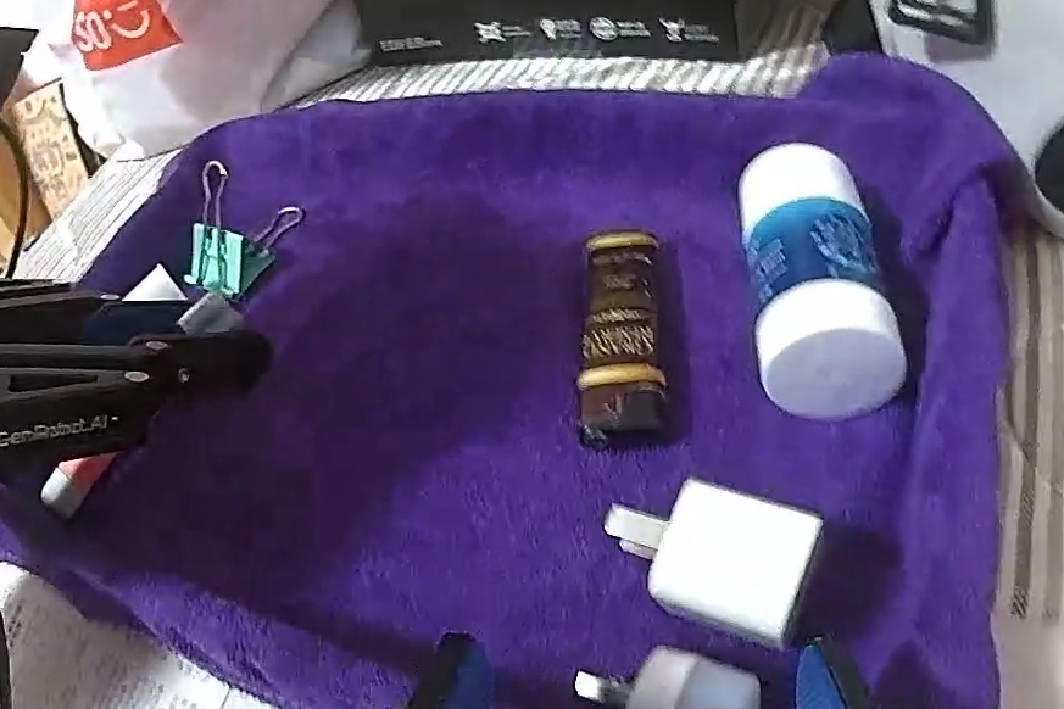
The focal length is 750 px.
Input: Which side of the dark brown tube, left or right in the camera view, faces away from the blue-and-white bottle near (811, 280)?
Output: Left
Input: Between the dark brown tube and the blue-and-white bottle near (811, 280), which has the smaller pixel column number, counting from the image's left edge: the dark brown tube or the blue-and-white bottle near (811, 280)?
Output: The dark brown tube
